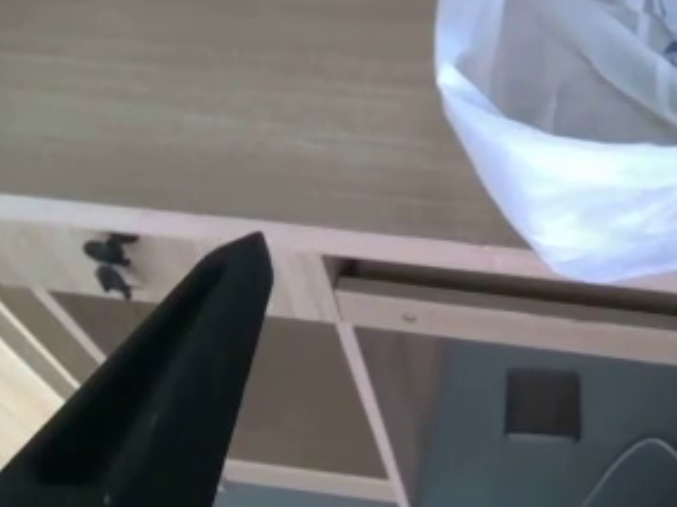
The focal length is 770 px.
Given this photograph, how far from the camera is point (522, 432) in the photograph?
1.124m

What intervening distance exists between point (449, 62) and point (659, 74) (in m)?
0.202

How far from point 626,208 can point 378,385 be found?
44.6 centimetres

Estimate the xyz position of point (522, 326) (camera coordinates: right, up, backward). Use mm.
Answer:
(138, -56, -577)

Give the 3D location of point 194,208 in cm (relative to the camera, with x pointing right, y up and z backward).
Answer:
(-8.8, 2.7, -52.5)

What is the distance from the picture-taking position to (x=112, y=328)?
82.8 cm

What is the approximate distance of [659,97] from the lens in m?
0.522

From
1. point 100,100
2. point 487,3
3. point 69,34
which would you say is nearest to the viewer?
point 487,3

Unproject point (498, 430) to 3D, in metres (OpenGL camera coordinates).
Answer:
(0.236, -0.264, -1.134)

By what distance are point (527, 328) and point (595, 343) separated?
0.053 meters

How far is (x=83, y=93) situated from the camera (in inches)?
23.90

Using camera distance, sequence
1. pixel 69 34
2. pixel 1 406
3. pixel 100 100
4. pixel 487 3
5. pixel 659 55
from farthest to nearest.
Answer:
pixel 1 406, pixel 69 34, pixel 100 100, pixel 659 55, pixel 487 3

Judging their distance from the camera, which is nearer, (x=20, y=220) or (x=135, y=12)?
(x=20, y=220)

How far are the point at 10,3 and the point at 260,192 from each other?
29.9 cm

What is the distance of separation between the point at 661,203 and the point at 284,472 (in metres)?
0.770

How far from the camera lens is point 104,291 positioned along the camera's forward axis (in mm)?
658

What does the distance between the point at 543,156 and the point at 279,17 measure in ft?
1.061

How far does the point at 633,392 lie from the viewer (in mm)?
1132

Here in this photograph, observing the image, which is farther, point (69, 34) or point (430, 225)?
point (69, 34)

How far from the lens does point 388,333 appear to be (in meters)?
0.794

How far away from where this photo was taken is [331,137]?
55.0 cm

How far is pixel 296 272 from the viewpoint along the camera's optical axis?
1.907 feet

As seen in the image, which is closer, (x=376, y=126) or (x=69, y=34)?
(x=376, y=126)
